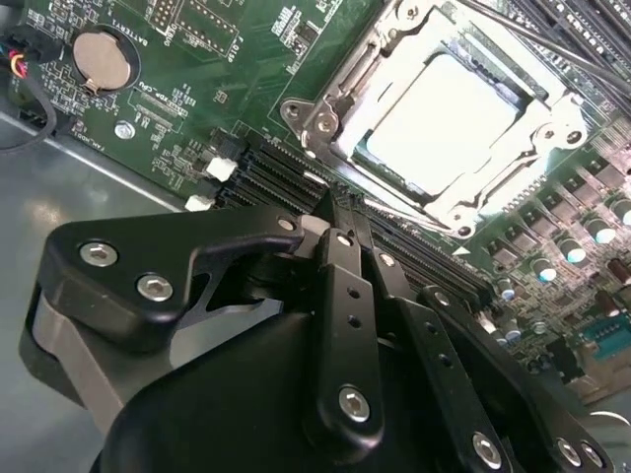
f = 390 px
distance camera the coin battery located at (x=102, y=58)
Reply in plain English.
Seen from the camera, the coin battery located at (x=102, y=58) lies at a depth of 137 millimetres.
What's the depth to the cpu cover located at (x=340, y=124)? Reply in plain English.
The cpu cover located at (x=340, y=124) appears at a camera distance of 146 millimetres.
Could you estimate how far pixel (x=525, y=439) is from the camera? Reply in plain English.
From where the picture was taken, pixel (x=525, y=439) is about 82 millimetres away.
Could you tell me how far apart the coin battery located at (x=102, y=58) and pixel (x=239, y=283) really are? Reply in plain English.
Taking depth into account, the coin battery located at (x=102, y=58) and pixel (x=239, y=283) are 98 millimetres apart.
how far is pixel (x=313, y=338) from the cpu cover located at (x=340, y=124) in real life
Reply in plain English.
The direct distance between the cpu cover located at (x=340, y=124) and pixel (x=313, y=338) works out to 92 millimetres.
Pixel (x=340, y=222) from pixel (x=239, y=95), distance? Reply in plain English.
Straight-line distance, pixel (x=340, y=222) to pixel (x=239, y=95): 63 millimetres.
